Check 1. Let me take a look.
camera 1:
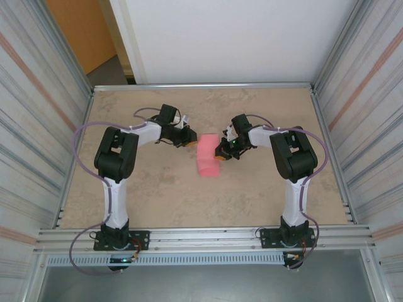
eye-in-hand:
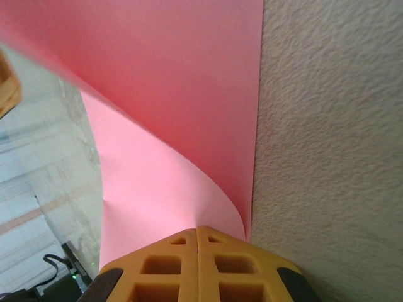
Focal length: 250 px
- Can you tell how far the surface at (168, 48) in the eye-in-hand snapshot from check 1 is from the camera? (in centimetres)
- Roughly 6.4 cm from the viewpoint.
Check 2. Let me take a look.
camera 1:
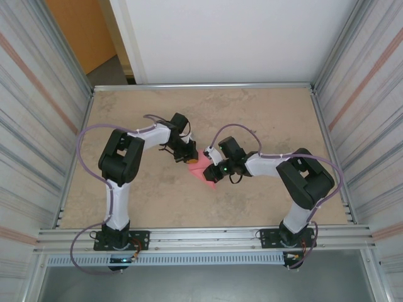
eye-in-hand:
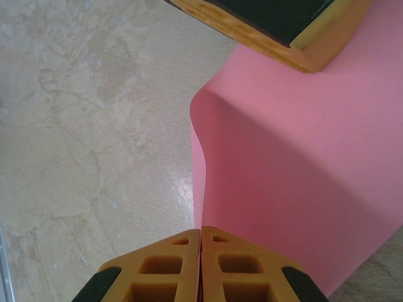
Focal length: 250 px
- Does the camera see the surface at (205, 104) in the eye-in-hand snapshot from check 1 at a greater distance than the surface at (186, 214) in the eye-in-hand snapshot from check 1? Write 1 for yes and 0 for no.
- 0
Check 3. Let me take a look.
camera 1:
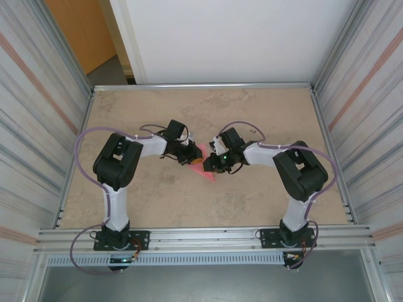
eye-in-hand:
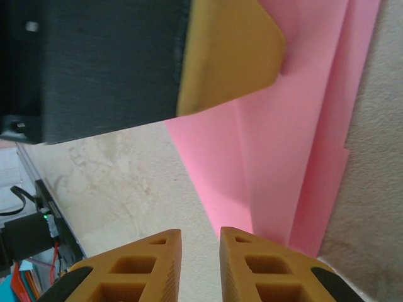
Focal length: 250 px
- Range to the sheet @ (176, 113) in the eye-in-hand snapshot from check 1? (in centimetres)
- It's roughly 7.2 cm from the lens.
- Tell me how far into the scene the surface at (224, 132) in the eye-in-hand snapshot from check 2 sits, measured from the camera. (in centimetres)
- The camera is 11.6 cm from the surface at (224, 132) in the eye-in-hand snapshot from check 2.
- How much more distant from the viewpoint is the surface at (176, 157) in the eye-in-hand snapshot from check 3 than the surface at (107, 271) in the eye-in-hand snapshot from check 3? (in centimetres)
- That's about 8.0 cm.
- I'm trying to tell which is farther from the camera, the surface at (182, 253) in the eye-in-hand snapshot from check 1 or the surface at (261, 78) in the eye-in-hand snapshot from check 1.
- The more distant is the surface at (182, 253) in the eye-in-hand snapshot from check 1.
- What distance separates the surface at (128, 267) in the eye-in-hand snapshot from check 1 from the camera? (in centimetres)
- That's 6.4 cm.
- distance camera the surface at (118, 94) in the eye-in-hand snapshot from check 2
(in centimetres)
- Close to 17.2 cm.
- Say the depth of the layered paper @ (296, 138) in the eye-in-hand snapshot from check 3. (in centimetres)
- I'd say 8.9 cm.
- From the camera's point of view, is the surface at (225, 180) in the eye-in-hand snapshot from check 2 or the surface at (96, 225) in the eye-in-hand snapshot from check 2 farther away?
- the surface at (96, 225) in the eye-in-hand snapshot from check 2
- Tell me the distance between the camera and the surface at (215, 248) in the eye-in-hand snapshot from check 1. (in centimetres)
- Roughly 7.4 cm.
